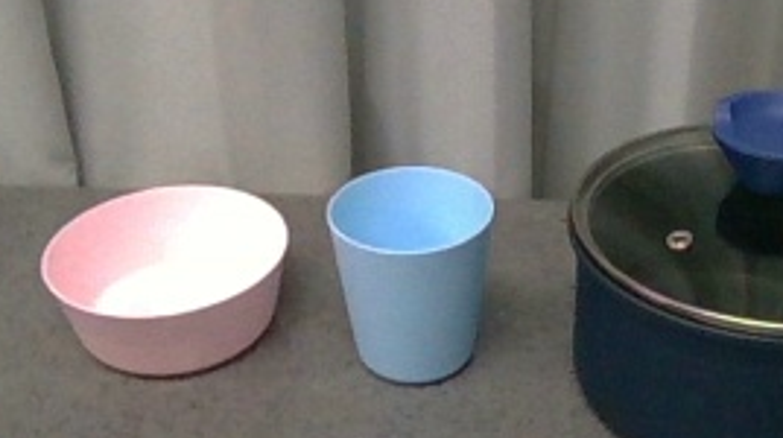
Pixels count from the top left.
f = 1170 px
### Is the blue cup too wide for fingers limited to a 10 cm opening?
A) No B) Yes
A

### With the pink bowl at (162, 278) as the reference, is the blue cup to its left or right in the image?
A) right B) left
A

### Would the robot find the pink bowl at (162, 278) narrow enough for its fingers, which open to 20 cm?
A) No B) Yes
B

